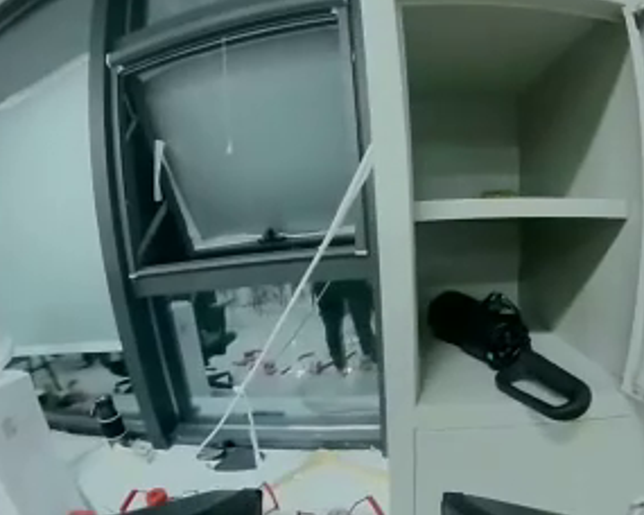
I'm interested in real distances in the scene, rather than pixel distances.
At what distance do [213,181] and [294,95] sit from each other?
44.6cm

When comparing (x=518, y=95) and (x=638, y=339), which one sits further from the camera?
(x=518, y=95)

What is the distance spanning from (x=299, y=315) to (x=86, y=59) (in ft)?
4.426

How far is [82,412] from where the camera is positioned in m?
1.391

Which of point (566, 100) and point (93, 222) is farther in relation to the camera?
point (93, 222)

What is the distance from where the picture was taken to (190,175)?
134.6cm

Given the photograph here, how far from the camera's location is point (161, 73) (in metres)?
1.217

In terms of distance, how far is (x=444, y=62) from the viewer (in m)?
0.493

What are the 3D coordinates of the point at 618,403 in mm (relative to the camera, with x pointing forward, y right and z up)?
(270, 326, -146)

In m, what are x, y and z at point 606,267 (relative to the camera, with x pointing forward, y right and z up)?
(0.351, 0.357, 0.003)

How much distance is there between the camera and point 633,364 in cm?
26.4

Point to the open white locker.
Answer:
(412, 82)

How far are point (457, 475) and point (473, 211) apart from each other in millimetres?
297

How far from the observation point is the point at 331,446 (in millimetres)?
1086

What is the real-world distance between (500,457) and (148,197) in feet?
4.541

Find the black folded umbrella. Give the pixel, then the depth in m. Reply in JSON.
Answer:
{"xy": [498, 346], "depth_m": 0.376}

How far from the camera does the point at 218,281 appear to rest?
110.8 cm

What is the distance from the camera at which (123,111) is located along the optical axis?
45.58 inches
